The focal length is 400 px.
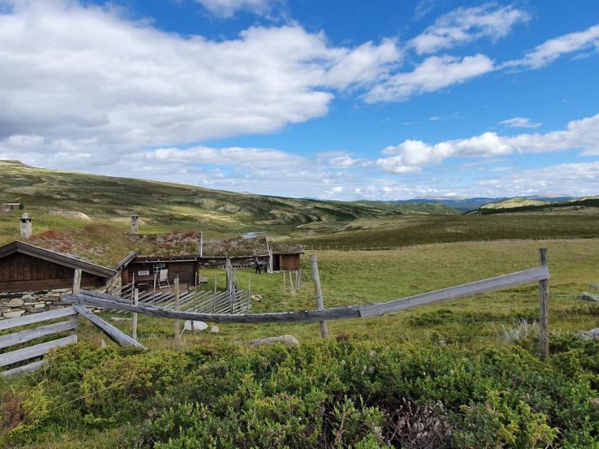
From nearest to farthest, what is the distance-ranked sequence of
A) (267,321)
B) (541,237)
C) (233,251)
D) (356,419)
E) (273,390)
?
(356,419)
(273,390)
(267,321)
(233,251)
(541,237)

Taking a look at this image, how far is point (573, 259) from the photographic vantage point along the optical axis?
40358 millimetres

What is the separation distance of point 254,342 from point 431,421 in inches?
282

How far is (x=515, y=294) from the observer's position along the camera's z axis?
80.8 ft

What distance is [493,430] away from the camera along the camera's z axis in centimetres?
435

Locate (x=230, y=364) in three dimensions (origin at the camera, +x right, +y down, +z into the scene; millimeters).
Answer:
(-1180, 2363, 6687)

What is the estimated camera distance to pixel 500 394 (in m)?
5.20

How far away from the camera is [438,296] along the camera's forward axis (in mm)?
7160

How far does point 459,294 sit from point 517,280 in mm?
1034

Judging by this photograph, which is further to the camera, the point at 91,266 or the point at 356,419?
the point at 91,266

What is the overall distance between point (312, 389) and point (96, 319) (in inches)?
239

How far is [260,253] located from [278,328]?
65.7ft

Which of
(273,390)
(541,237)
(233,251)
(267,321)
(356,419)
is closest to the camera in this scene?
(356,419)

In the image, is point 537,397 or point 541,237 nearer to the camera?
point 537,397

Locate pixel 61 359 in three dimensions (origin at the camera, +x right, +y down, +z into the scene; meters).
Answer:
(-4.91, 2.79, 7.97)

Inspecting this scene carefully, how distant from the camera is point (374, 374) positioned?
5.96m

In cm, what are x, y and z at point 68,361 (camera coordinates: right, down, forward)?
(-472, 279, 789)

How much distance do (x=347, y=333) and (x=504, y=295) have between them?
15409 millimetres

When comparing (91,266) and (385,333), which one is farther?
(91,266)

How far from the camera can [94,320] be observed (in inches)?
349

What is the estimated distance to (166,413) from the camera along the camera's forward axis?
5273 millimetres

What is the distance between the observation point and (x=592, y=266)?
36.0 m

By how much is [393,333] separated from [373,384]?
819cm
